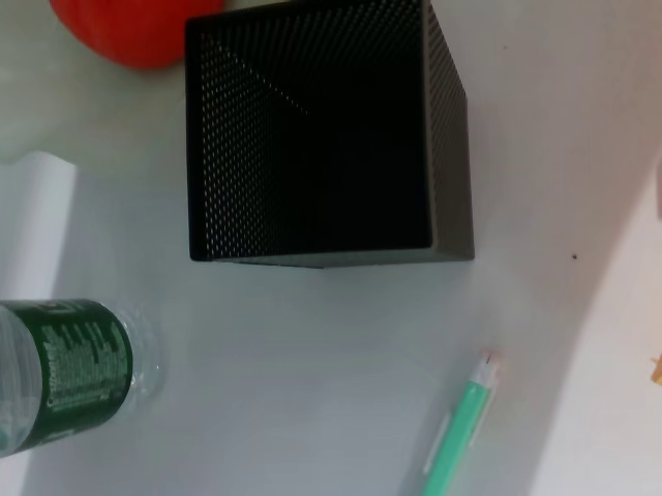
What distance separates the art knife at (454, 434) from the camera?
Roughly 25.0 centimeters.
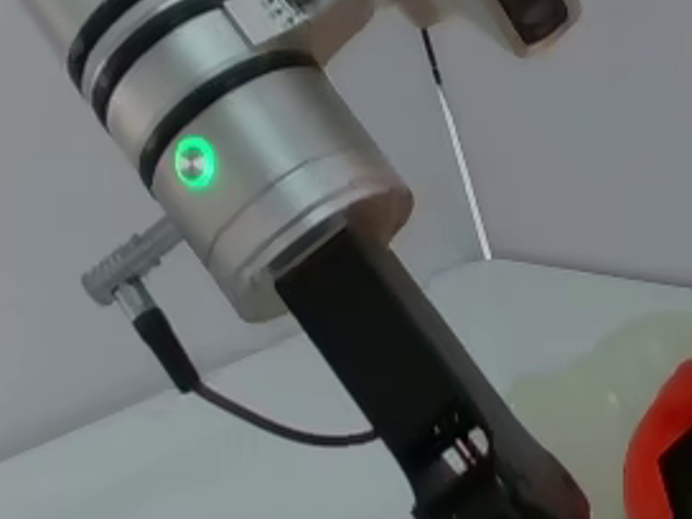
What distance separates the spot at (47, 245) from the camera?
Roughly 98.1 centimeters.
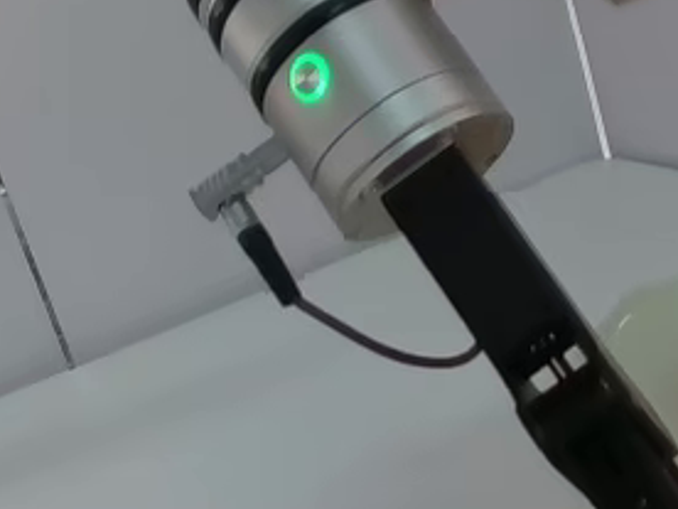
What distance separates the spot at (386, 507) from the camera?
Roughly 63.8 centimeters.
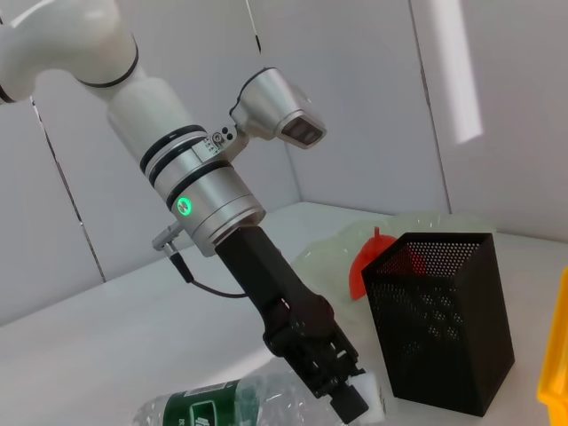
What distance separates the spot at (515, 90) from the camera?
Roughly 58.7 centimeters.
